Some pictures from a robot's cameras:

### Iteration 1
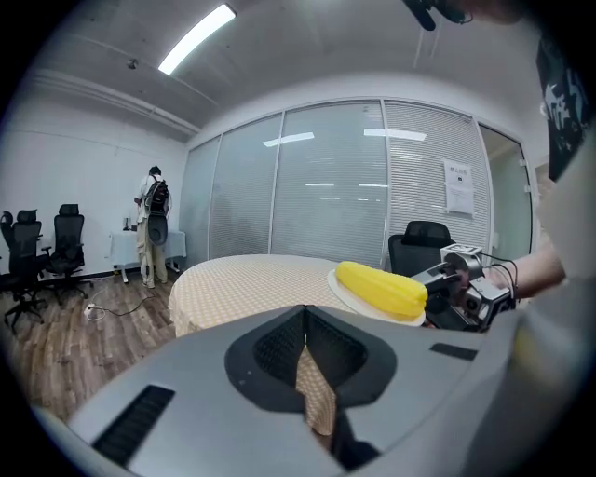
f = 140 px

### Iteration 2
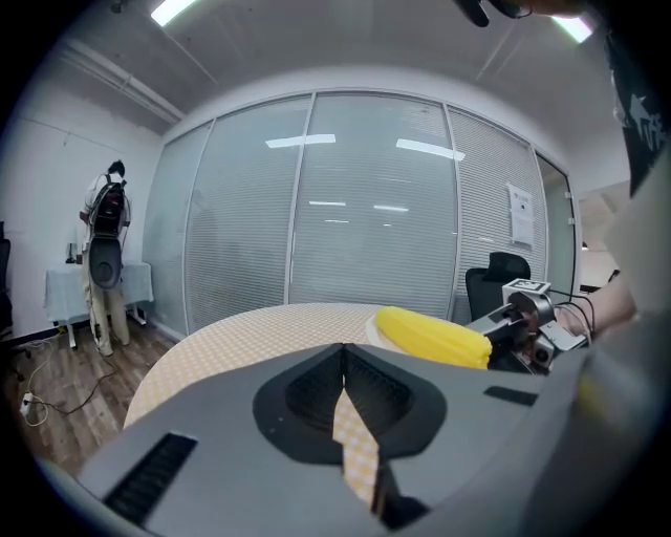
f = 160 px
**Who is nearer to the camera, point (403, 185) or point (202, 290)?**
Point (403, 185).

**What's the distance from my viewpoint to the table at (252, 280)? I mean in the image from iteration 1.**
About 0.58 meters.

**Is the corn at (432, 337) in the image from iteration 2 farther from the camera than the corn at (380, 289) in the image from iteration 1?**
No.

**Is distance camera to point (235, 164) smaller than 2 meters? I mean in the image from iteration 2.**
Yes.

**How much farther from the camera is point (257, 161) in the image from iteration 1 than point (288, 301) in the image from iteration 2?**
0.47 meters.

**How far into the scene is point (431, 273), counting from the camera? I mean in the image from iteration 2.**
About 0.91 meters.

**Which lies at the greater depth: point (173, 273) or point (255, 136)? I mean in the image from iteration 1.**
Point (173, 273).

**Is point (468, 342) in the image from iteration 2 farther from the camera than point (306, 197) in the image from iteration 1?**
No.

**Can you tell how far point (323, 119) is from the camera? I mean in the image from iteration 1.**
About 1.19 meters.

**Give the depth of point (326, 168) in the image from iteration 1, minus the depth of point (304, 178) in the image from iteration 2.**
0.25 meters.

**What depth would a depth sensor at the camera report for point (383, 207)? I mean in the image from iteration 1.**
About 1.05 meters.

